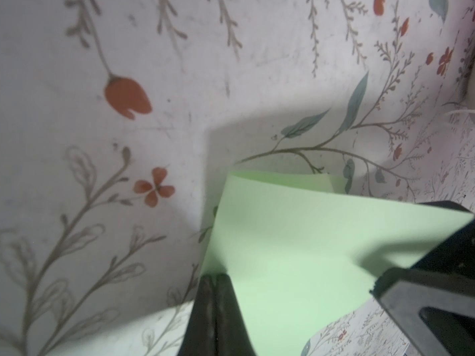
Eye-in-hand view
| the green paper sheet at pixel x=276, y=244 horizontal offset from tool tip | Right: 1 inch. |
